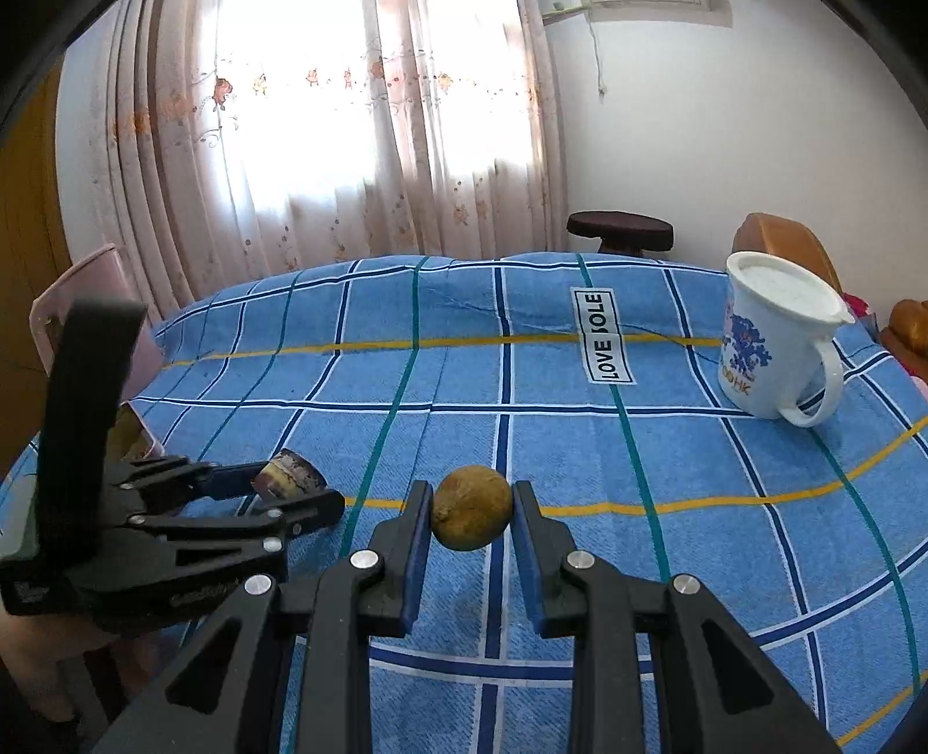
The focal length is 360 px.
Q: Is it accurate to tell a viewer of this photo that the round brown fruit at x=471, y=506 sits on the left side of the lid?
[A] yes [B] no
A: A
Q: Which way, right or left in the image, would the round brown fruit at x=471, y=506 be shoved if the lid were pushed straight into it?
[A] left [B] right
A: A
